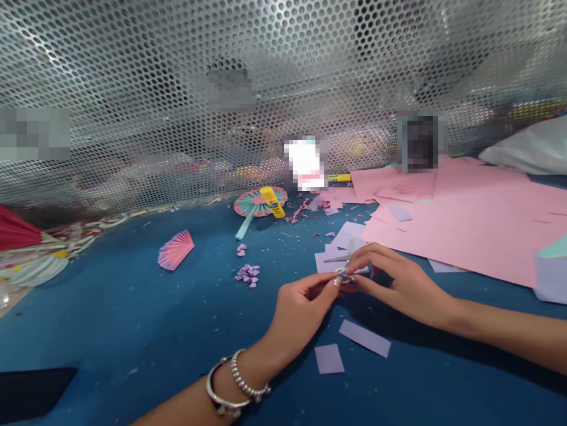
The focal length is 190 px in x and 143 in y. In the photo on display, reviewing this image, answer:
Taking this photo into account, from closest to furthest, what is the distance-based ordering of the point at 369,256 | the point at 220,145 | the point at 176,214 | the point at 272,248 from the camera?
the point at 369,256
the point at 272,248
the point at 220,145
the point at 176,214

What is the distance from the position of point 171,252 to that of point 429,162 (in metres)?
0.617

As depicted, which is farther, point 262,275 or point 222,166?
point 222,166

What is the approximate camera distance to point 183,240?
0.428 metres

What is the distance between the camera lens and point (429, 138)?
1.292 feet

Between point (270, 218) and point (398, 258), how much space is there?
28.5cm

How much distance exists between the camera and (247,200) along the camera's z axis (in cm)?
49.7

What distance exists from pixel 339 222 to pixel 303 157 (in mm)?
231

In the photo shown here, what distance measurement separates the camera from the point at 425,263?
25.6 centimetres

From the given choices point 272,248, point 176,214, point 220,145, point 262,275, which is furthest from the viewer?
point 176,214

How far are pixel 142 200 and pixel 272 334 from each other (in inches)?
24.47

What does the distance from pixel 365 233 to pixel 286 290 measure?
0.194 meters

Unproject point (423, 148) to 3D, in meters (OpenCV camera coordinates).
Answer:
(0.318, -0.195, 0.398)

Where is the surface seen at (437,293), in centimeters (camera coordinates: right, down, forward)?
(15.7, 10.8, 17.8)

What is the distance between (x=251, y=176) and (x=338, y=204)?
26.4 centimetres

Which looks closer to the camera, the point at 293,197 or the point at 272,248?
the point at 272,248

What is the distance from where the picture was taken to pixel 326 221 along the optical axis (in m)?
0.374

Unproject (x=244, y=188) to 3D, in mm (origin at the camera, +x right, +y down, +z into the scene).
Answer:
(-112, -94, 544)

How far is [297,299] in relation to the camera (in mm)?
208

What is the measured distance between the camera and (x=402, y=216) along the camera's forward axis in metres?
0.331

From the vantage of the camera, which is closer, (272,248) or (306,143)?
(272,248)

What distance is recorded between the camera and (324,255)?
0.310m

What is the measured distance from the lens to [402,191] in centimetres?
38.2
